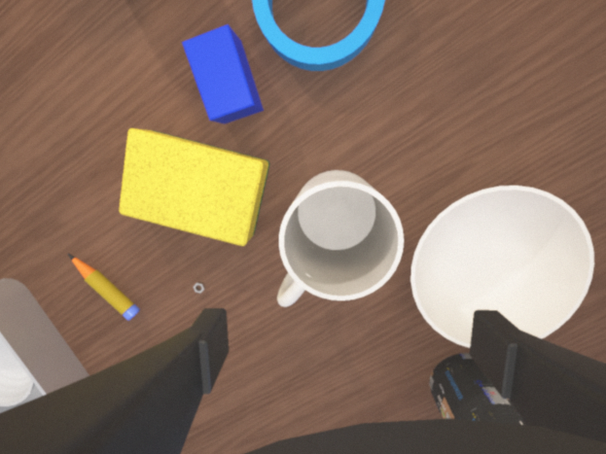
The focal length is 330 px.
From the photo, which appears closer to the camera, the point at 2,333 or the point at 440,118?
the point at 440,118

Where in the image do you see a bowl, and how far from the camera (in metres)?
[503,262], 0.298 metres

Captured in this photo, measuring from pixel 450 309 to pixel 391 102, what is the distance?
0.624 feet

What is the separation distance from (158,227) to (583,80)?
387 mm

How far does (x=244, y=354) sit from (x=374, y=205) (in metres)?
0.20

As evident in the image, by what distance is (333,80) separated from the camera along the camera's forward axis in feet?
0.91

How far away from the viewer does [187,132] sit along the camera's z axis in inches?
11.68

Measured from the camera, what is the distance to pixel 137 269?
1.087 ft

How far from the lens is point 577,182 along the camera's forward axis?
0.28 m

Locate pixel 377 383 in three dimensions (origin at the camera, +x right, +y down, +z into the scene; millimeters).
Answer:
(77, 162, 341)

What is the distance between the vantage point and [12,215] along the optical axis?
32.8cm

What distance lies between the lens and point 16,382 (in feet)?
1.18

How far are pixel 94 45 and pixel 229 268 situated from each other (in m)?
0.23

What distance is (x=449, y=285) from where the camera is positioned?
306mm

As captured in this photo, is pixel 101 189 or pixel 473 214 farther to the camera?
pixel 101 189

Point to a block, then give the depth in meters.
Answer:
(223, 75), 0.246 meters

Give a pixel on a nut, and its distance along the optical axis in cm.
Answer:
[200,284], 32.4 cm

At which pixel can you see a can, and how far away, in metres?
(469, 393), 0.275 metres

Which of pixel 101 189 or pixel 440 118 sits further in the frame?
pixel 101 189

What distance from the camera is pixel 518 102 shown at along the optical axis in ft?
0.89

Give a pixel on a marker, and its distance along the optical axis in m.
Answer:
(106, 289), 0.324 m

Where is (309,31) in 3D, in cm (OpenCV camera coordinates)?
(0.6, -16.0, 27.0)

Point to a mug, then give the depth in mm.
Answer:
(338,239), 305 mm
